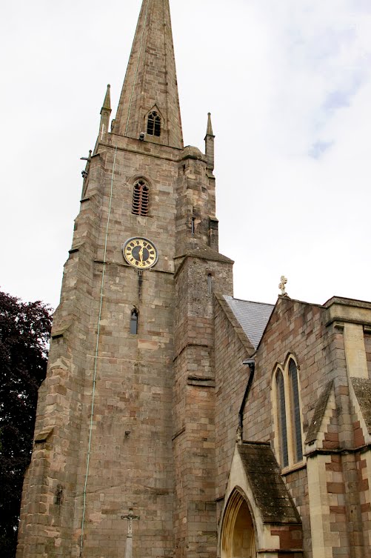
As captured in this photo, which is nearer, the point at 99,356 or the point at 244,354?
the point at 244,354

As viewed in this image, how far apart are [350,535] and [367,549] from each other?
1.50 feet

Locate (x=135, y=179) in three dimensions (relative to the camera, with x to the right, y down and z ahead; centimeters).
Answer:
(-226, -452, 2834)

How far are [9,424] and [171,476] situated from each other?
33.2ft

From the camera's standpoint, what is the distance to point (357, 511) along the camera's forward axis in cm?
1286

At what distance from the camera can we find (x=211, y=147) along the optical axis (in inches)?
1265

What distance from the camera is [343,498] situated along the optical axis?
42.7 ft

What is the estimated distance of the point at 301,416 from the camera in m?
15.4

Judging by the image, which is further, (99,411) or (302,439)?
(99,411)

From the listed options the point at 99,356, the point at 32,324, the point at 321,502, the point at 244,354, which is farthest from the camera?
the point at 32,324

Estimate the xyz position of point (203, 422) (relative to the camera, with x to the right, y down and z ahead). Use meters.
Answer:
(0.63, 5.02, 22.04)

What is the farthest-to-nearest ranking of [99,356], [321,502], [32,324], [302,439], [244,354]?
1. [32,324]
2. [99,356]
3. [244,354]
4. [302,439]
5. [321,502]

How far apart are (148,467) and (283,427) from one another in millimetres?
7920

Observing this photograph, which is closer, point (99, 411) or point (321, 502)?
point (321, 502)

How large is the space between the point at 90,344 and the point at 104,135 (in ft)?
33.6

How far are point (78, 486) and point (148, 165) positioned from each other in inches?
568

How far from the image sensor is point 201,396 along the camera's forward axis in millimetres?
22378

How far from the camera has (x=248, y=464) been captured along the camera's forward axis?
16204 mm

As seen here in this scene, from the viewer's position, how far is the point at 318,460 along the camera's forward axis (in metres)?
13.2

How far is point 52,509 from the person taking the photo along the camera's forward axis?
20.1 meters

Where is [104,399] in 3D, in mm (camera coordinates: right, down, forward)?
(-2986, 4470, 23359)

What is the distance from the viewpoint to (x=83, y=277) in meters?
24.5

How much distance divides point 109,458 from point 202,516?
13.1ft
